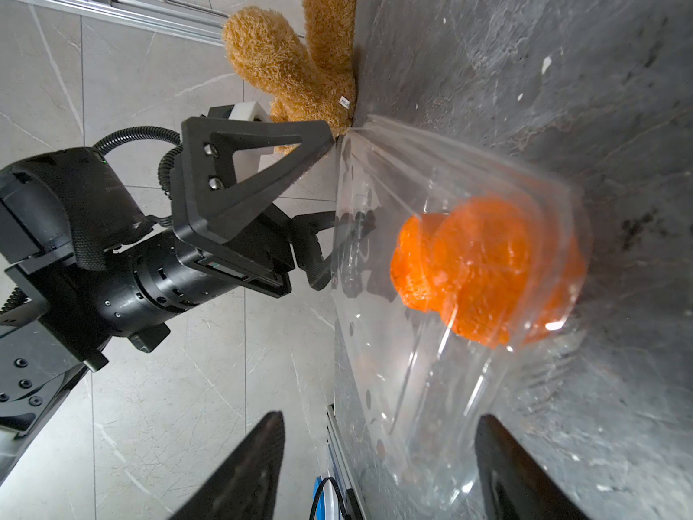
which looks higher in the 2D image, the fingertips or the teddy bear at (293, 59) the teddy bear at (293, 59)
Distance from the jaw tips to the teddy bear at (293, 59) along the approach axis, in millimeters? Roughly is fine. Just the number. 318
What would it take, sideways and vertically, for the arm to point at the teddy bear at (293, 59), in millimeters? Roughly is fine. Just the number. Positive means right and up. [-103, +130]
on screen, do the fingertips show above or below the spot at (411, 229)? below
